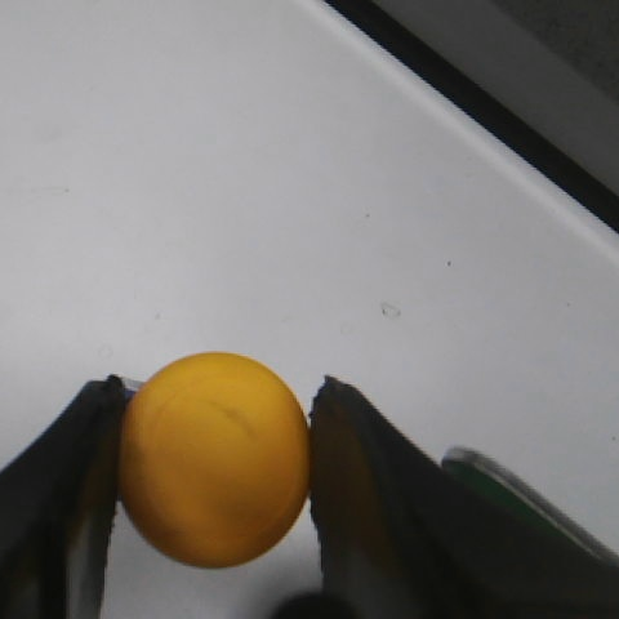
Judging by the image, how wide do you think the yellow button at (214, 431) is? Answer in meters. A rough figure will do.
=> 0.04 m
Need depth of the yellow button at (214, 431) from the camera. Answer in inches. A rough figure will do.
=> 5 in
